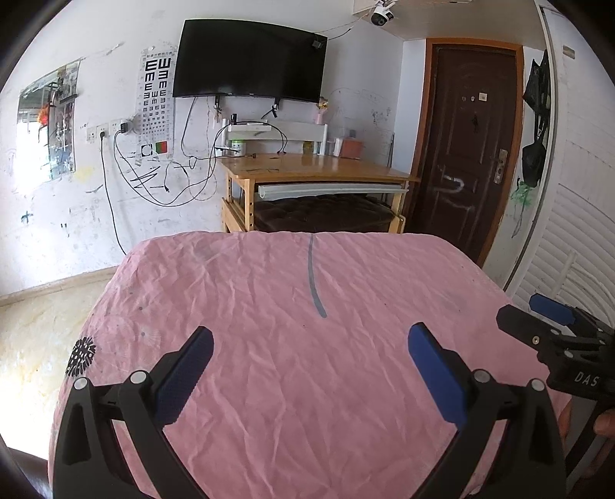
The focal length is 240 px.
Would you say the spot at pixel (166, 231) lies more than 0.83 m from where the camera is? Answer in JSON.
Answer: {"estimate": true}
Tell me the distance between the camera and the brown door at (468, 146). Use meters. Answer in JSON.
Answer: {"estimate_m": 1.34}
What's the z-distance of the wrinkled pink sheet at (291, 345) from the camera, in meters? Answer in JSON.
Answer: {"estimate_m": 0.19}
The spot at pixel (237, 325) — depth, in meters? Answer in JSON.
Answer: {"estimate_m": 0.20}
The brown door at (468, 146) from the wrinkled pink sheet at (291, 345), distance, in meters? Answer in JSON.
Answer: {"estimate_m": 1.94}
